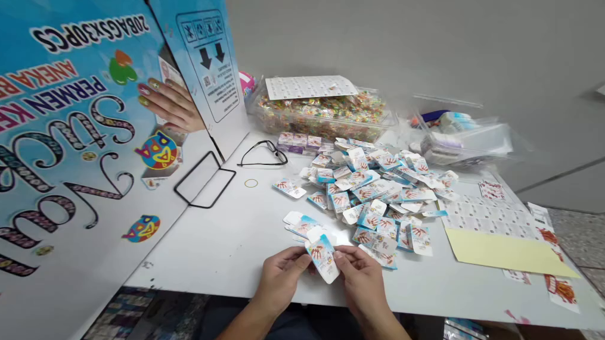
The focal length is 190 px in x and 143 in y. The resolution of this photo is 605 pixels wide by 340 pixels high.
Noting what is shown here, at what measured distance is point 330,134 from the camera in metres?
0.630

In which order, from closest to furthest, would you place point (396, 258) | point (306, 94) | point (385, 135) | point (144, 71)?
1. point (144, 71)
2. point (396, 258)
3. point (306, 94)
4. point (385, 135)

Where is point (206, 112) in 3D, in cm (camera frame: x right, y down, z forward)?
(-19.2, -15.2, 40.4)

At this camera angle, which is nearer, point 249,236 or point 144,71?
point 144,71

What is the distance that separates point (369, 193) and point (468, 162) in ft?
1.411

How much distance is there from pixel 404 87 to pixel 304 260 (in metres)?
1.389

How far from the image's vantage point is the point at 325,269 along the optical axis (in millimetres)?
278

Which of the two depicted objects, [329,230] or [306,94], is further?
[306,94]

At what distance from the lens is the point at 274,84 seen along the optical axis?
0.641 m

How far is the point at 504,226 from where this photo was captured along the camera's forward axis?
0.467 metres

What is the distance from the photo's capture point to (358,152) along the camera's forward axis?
1.485 feet

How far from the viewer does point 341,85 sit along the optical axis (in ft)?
2.041

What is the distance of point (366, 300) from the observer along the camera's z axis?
0.238m

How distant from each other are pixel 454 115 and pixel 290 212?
77.9 centimetres

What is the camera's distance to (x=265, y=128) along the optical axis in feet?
2.115

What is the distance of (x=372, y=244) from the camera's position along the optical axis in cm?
35.4

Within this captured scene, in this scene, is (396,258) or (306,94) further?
(306,94)

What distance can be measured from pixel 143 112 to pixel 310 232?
0.326m

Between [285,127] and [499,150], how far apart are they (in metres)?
0.619

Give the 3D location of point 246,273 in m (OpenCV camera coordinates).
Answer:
(-0.101, 0.249, 0.318)

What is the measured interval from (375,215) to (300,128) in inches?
16.56

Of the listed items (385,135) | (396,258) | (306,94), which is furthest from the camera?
(385,135)

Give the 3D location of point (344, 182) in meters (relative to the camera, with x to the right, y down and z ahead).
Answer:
(0.097, 0.039, 0.430)
